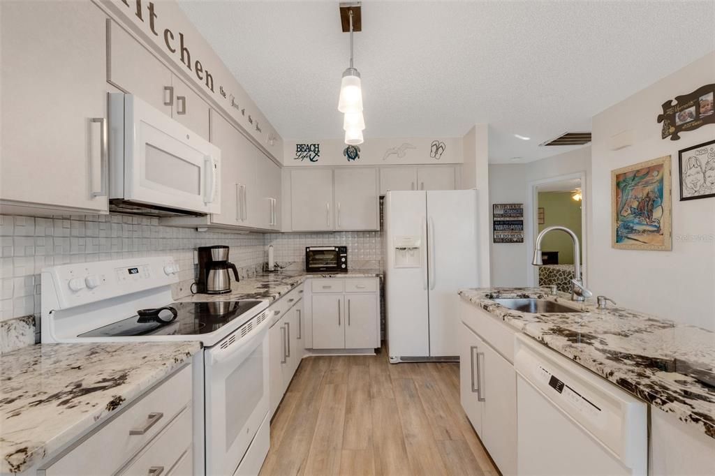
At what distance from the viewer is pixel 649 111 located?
2494 mm

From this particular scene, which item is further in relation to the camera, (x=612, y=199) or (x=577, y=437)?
(x=612, y=199)

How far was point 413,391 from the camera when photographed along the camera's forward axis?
2.62m

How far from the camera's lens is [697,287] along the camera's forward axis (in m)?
2.15

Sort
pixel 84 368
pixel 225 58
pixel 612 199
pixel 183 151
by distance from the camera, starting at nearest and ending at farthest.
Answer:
pixel 84 368
pixel 183 151
pixel 225 58
pixel 612 199

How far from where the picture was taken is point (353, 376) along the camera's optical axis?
9.59 ft

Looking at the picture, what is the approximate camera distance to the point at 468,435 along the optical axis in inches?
79.4

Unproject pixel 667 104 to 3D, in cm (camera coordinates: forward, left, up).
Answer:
(232, -230, 99)

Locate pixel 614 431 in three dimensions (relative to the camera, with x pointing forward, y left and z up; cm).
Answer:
(81, -66, -50)

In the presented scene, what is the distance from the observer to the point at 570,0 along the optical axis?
1.58m

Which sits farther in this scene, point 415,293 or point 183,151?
point 415,293

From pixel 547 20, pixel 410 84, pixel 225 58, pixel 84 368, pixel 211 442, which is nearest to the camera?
pixel 84 368

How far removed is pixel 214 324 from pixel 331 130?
2607 millimetres

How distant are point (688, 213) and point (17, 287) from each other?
369 cm

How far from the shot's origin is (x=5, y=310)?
41.5 inches

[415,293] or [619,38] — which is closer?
[619,38]

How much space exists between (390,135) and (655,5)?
2304 mm

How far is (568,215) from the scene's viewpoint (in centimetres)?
789

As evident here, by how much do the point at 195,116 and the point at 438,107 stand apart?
203 cm

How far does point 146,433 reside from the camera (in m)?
0.86

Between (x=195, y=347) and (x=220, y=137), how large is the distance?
1431mm

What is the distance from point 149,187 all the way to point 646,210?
338 centimetres

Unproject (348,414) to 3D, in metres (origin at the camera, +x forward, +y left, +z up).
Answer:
(2.29, 0.06, -1.28)
